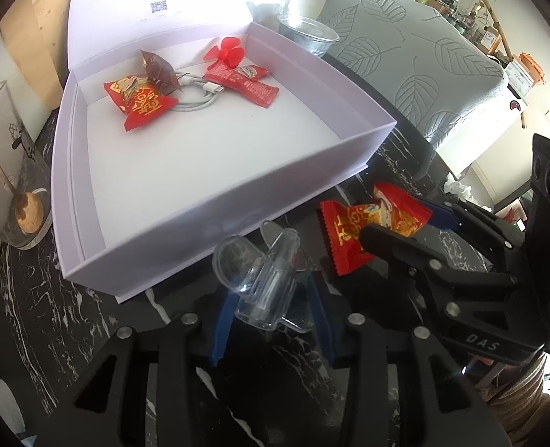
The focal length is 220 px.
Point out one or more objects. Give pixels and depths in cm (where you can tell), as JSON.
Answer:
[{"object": "open white box", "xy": [216, 207], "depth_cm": 9.1}, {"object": "clear plastic clip", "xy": [261, 277]}, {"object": "wooden spoon", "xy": [23, 207]}]

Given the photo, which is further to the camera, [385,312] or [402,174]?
[402,174]

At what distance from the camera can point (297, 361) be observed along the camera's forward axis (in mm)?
116

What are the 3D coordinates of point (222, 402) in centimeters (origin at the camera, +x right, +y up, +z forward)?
(-3.0, -10.5, 9.6)

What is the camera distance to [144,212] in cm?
13.3

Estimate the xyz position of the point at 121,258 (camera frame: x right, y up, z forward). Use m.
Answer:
(-0.062, -0.015, 0.074)

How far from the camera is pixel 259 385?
0.105 m

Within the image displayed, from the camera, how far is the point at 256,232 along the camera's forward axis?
0.470 feet

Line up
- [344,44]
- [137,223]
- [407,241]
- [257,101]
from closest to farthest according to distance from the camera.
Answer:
[407,241], [137,223], [257,101], [344,44]

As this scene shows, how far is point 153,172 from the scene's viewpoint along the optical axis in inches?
5.70

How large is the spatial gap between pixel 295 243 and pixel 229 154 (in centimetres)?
8.7

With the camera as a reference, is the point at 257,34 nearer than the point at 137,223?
No

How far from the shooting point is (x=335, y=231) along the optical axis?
149 mm

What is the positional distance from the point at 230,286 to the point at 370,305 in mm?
100

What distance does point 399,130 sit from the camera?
240mm

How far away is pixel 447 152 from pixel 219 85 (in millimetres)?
489

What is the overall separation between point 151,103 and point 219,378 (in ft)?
0.667

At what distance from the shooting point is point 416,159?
22.3 cm
